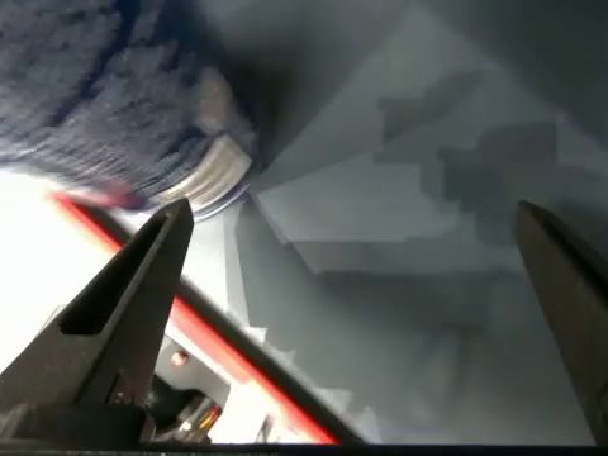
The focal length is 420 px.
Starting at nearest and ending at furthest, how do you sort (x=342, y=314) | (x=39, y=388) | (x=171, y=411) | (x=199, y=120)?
(x=39, y=388) < (x=199, y=120) < (x=342, y=314) < (x=171, y=411)

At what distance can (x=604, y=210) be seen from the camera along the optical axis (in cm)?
15.9

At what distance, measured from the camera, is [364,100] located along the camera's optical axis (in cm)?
17.0

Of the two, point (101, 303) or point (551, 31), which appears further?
point (551, 31)

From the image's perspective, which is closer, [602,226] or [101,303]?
[101,303]

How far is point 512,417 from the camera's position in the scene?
15.6cm

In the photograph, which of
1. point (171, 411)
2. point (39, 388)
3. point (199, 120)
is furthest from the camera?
point (171, 411)

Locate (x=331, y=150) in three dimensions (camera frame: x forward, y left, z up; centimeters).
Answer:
(16.9, -1.1, 3.1)

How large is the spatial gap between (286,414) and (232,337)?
36 mm

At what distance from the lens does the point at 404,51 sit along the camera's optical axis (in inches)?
6.69

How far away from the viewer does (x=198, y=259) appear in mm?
171

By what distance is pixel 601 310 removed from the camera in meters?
0.09

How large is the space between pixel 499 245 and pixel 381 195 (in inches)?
1.94

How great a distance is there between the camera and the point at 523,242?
0.12 metres

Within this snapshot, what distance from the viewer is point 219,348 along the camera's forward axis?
0.555 ft

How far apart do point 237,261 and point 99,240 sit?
0.193 feet

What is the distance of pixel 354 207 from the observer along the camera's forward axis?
0.17m

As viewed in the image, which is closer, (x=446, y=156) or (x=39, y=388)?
(x=39, y=388)

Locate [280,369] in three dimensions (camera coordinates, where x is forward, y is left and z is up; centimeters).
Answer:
(16.5, 0.9, -5.5)

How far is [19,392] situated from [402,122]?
0.482ft

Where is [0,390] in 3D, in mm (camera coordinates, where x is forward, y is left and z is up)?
(70, 48, -26)

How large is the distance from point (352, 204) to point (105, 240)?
10.2 cm

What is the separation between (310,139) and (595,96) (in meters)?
0.11
